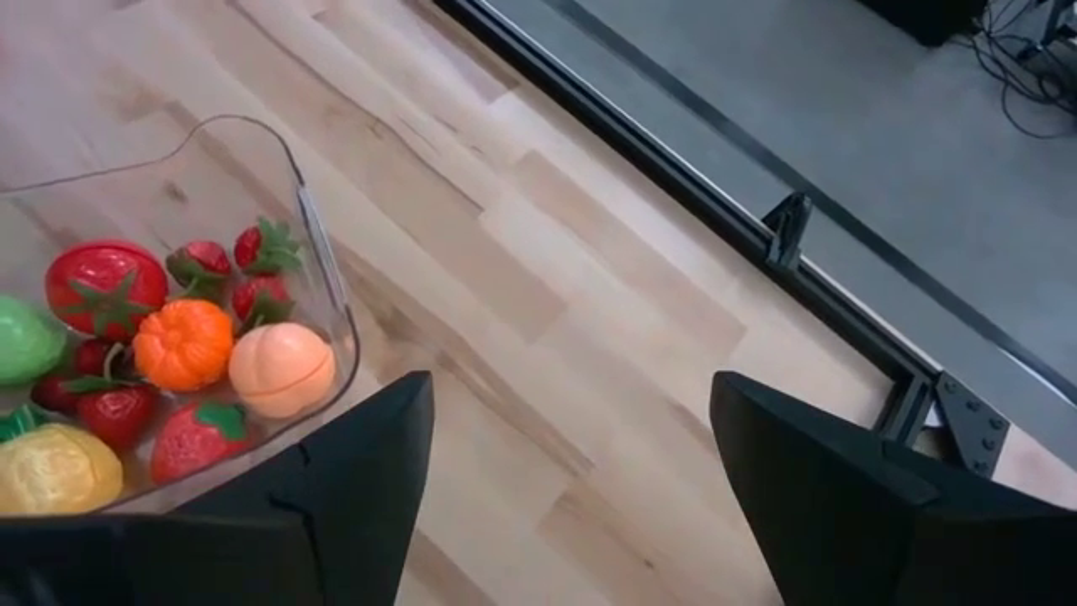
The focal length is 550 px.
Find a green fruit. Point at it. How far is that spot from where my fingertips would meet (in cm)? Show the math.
Where the fingertips would meet: at (591, 396), depth ≈ 10.9 cm
Green fruit: at (31, 335), depth ≈ 28.6 cm
Forward = object depth - fingertip depth = 28.6 - 10.9 = 17.7 cm
Right of the fingertips ≈ -27.7 cm
Down from the fingertips ≈ -0.1 cm
Distance = sqrt(forward^2 + right^2 + down^2) = sqrt(17.7^2 + (-27.7)^2 + (-0.1)^2) = 32.9 cm
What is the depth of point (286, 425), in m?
0.310
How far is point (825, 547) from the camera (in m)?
0.074
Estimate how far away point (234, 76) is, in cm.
41.9
